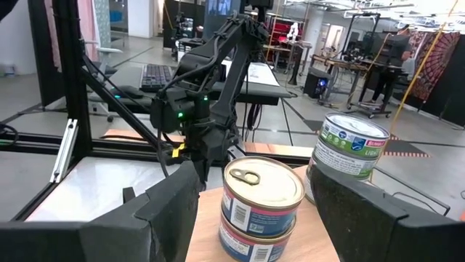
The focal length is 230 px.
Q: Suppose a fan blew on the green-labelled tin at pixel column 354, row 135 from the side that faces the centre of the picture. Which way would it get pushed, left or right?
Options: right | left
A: right
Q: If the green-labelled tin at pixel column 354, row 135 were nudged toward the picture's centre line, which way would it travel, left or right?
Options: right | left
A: left
